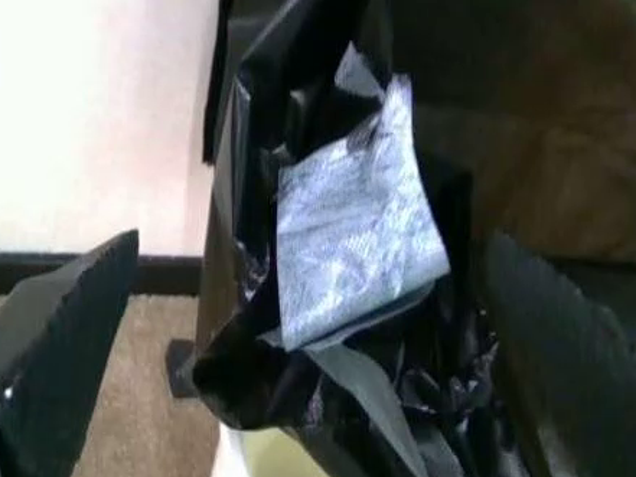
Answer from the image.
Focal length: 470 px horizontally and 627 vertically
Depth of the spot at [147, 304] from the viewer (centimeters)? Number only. 56.8
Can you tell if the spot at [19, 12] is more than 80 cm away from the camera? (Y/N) N
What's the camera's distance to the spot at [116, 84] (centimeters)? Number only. 41.1
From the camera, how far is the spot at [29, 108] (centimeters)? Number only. 39.6
